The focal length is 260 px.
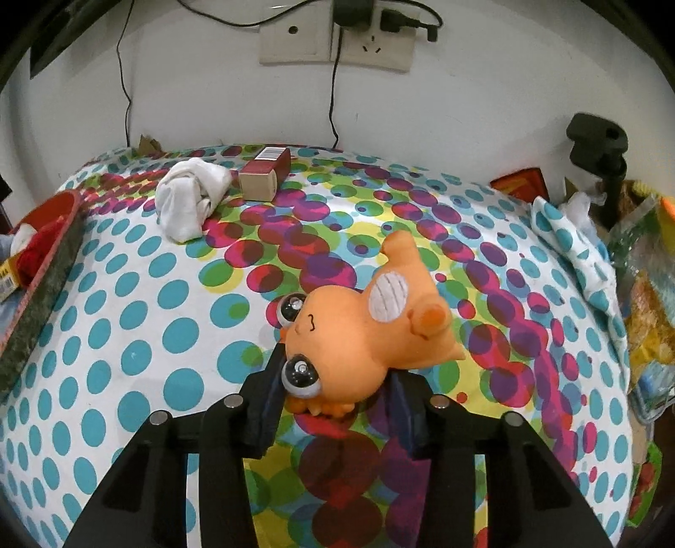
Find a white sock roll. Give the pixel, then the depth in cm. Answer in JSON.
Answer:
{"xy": [190, 197], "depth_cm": 16.5}

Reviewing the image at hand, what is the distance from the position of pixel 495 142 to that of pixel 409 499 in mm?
343

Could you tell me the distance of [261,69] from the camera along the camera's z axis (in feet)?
0.719

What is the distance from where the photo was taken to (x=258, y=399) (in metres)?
0.079

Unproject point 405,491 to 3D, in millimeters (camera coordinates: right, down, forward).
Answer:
(31, 93, 87)

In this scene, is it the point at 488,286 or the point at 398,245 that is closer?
the point at 398,245

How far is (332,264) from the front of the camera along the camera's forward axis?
172 millimetres

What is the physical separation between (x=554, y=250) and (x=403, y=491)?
0.272 m

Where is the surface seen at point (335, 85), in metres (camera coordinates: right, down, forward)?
(0.000, -0.226, 0.228)

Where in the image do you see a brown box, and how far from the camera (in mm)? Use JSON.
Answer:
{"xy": [265, 175], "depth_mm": 195}

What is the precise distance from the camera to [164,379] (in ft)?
0.370

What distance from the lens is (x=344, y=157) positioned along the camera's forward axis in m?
0.280

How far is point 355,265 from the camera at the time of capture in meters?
0.172

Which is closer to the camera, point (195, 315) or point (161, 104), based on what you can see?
point (195, 315)

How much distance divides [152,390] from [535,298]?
0.268m

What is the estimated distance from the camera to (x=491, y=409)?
0.110m

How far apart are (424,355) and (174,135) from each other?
0.439 m

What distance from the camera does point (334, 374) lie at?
8.8cm

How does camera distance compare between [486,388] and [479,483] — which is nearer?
[479,483]

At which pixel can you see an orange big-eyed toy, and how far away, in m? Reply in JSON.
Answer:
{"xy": [371, 324], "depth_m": 0.090}
